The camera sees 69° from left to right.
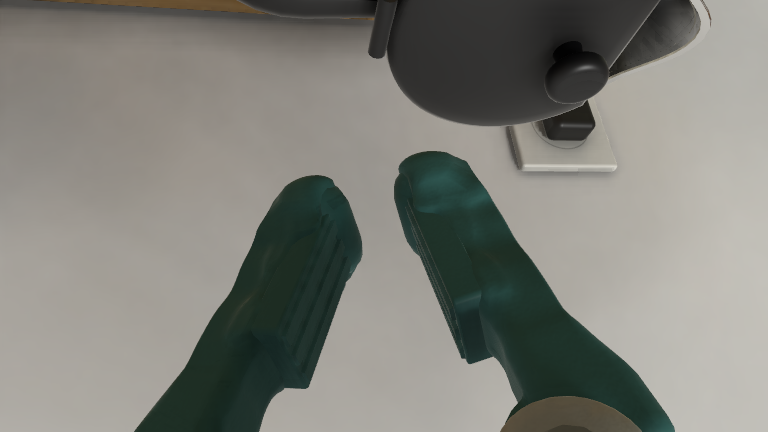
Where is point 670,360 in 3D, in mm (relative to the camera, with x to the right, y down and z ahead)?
(200, 101, 391)

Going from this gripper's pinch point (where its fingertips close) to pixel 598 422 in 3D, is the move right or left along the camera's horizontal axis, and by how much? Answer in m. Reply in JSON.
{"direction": "right", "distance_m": 0.026}

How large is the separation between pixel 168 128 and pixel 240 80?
0.070 meters

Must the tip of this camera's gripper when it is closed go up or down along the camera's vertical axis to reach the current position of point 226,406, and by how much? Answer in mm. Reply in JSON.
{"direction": "down", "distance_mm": 31}

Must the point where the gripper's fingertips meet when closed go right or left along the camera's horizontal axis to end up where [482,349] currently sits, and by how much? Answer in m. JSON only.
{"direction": "right", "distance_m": 0.018}

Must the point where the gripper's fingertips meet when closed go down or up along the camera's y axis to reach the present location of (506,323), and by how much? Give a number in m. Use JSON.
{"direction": "down", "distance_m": 0.018}

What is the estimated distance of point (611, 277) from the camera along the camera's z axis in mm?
415

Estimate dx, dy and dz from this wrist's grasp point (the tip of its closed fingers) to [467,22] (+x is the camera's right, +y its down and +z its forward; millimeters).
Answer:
(32, -69, 83)

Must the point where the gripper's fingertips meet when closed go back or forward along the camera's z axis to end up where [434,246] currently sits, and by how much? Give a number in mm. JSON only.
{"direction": "back", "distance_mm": 27}

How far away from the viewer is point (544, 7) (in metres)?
0.202

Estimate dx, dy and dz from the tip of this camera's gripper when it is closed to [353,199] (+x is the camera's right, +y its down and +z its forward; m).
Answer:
(-0.021, -0.010, 0.286)

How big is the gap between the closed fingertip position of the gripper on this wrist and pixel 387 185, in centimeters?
29.8

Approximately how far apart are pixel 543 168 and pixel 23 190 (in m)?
0.373

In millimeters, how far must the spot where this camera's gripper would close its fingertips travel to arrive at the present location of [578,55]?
125

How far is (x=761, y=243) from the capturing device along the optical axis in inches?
17.88

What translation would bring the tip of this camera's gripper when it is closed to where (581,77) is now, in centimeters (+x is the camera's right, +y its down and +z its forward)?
(7.5, -5.0, 8.7)

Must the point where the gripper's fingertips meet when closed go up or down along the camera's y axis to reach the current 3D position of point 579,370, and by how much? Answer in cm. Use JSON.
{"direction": "down", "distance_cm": 2.2}

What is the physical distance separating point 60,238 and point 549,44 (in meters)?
0.317

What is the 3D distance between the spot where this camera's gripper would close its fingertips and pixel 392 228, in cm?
28.1

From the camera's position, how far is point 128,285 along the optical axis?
35.2 centimetres
